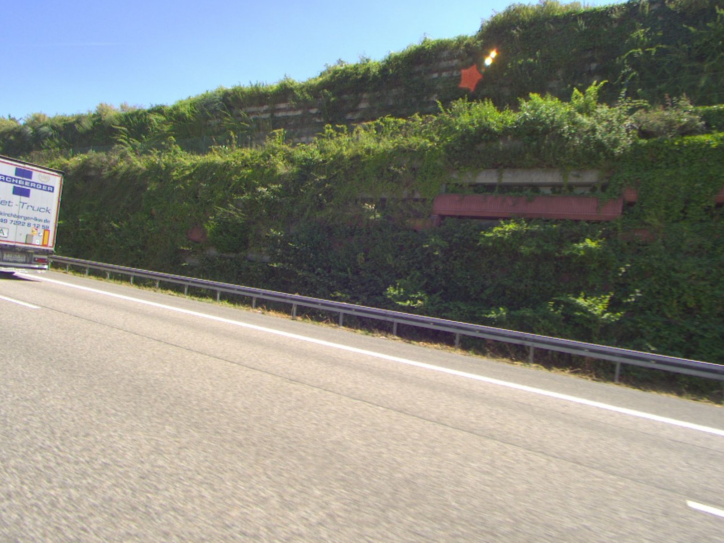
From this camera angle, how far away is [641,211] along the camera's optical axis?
45.0 feet

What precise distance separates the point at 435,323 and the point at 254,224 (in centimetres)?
1204

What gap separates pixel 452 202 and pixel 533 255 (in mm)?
3692

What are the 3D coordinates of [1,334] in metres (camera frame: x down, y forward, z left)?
(0.93, 6.74, 5.54)

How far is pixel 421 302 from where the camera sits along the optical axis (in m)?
14.5

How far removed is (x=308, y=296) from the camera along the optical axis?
58.7 ft

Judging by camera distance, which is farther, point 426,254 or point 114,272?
point 114,272

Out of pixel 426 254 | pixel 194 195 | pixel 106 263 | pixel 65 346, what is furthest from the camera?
pixel 106 263

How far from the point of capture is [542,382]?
30.2 feet

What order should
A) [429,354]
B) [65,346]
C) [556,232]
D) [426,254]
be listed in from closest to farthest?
[65,346], [429,354], [556,232], [426,254]

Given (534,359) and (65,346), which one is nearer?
(65,346)

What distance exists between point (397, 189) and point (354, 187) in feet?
6.29

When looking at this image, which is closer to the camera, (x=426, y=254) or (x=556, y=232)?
(x=556, y=232)

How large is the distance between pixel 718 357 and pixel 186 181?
953 inches

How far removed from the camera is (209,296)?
20.2m

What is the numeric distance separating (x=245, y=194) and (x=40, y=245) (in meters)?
8.71

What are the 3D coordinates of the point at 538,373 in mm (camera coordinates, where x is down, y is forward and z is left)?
(2260, 10216, -4016)

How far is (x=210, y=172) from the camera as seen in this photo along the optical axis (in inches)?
946

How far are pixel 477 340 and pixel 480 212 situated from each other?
4.51m

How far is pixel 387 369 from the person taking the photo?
8236mm

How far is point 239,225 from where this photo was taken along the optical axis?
21.5 meters

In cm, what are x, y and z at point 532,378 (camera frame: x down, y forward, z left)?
(218, 946, -361)

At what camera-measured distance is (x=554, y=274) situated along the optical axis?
46.5 ft
